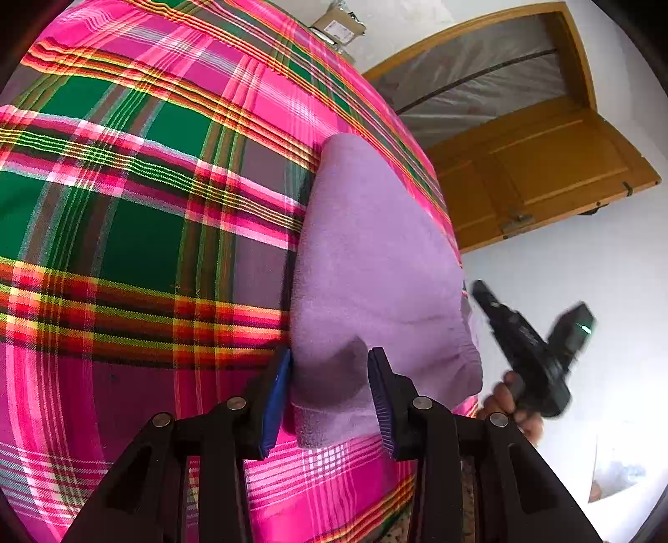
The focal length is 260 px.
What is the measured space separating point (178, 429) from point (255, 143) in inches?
6.70

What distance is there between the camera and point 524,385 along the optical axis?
0.194m

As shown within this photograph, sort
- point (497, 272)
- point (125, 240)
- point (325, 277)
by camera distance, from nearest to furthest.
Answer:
point (125, 240)
point (325, 277)
point (497, 272)

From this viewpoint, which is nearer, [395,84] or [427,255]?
[427,255]

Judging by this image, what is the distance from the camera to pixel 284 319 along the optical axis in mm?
136

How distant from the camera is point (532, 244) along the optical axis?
1.063 m

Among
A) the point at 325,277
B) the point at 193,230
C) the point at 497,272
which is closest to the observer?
the point at 193,230

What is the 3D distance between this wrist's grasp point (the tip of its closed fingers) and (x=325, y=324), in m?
0.017

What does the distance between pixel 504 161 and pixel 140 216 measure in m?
1.710

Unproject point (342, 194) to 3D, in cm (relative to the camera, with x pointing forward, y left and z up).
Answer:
(17.2, -0.7, 6.4)

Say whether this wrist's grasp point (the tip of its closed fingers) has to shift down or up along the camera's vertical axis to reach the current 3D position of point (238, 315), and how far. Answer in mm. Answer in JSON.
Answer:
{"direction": "up", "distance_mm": 21}

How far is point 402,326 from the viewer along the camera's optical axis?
7.73 inches

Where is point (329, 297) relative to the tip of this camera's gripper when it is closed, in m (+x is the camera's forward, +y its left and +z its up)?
(0.017, 0.002, 0.029)

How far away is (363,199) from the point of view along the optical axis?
0.609 feet

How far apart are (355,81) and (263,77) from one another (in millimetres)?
318

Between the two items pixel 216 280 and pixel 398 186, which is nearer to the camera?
pixel 216 280

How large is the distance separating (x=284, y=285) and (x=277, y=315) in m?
0.019

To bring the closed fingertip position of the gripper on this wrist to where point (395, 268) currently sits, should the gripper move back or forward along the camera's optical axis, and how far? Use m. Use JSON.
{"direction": "forward", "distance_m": 0.070}

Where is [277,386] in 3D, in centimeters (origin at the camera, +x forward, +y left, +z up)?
(9.2, 2.1, -3.8)

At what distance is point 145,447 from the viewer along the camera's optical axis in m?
0.049

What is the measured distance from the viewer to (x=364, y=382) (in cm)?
14.6

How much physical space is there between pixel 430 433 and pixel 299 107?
270 mm

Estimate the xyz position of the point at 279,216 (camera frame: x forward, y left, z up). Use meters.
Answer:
(0.153, 0.032, 0.043)

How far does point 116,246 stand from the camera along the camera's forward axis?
3.03 inches

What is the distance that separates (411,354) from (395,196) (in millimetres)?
137

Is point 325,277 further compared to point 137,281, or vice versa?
point 325,277

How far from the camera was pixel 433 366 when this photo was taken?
213 mm
